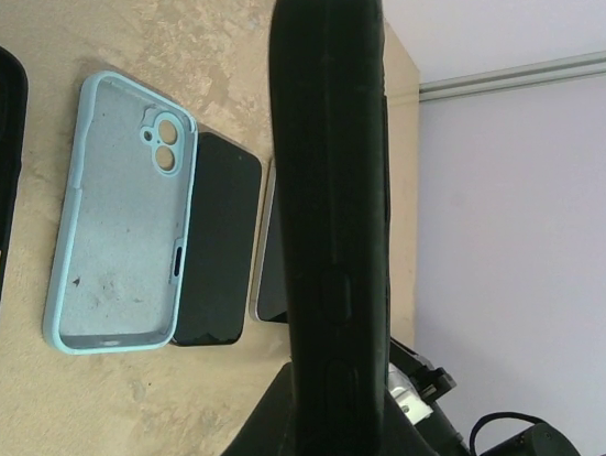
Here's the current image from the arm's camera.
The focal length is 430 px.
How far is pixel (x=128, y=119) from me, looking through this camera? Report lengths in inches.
10.0 in

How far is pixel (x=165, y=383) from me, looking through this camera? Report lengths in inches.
10.9 in

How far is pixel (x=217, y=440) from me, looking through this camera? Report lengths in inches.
12.4 in

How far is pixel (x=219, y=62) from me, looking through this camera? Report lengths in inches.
12.9 in

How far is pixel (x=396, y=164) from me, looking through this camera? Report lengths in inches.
26.3 in

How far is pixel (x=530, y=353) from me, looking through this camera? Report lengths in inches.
27.3 in

